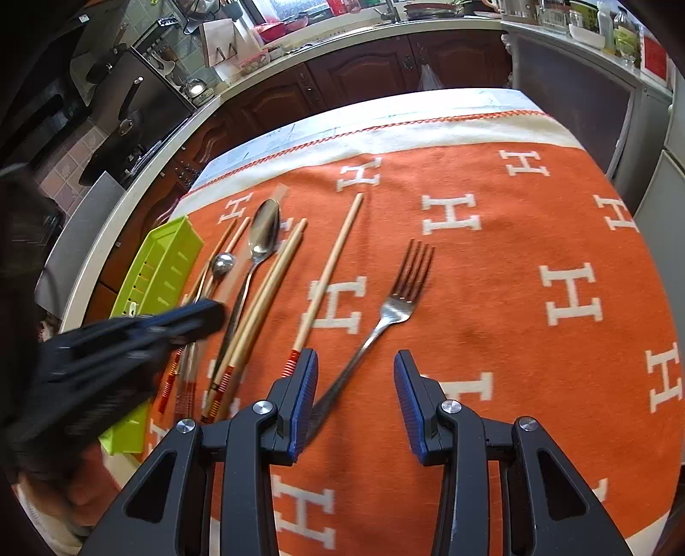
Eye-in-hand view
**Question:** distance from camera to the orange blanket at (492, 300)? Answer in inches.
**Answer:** ~6.1 inches

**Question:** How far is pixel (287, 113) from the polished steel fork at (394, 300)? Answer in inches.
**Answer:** ~38.3 inches

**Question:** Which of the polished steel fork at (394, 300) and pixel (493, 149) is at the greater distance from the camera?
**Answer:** pixel (493, 149)

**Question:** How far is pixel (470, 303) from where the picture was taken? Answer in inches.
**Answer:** ~6.3 inches

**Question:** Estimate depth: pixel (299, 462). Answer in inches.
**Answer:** ~5.6 inches

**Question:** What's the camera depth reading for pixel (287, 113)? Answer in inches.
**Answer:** ~31.9 inches

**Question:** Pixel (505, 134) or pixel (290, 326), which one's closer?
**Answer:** pixel (290, 326)

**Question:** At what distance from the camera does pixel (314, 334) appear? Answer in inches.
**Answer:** ~7.3 inches

